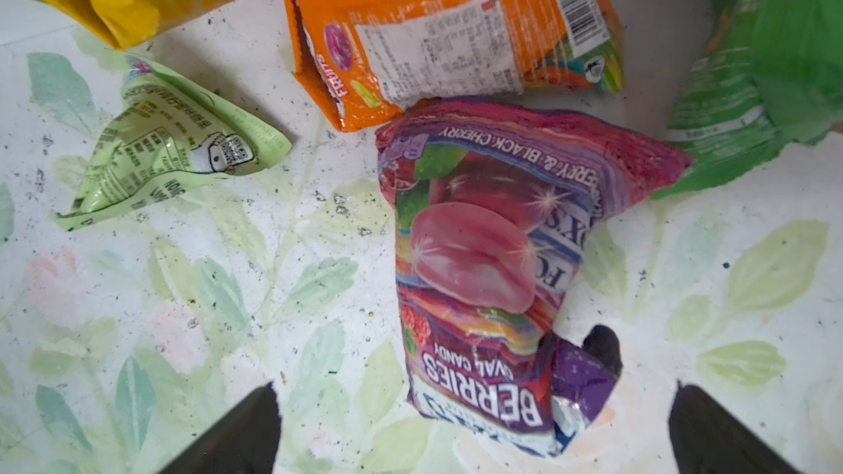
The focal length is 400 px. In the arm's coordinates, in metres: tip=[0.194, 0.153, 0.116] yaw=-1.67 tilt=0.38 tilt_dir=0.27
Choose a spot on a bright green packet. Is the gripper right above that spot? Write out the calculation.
Bright green packet: pixel (181, 139)
Spot straight below the gripper: (486, 330)
Offset right in the image ~ -0.136 m
Offset up in the image ~ 0.058 m
Image right, in the arm's axes = (cos(yaw), sin(yaw)) = (cos(-1.67), sin(-1.67)) = (-0.099, -0.995)
Image up, in the arm's axes = (-sin(yaw), cos(yaw)) = (0.995, -0.099)
Move = offset right * image right + offset up * image up = -0.136 * (-0.099, -0.995) + 0.058 * (0.995, -0.099) = (0.071, 0.130) m
New position = tip + move = (0.194, 0.153) + (0.071, 0.130) = (0.265, 0.283) m
Distance to move = sqrt(0.071**2 + 0.130**2) = 0.148 m
Lined up (within 0.02 m)? 0.148 >= 0.02, so no
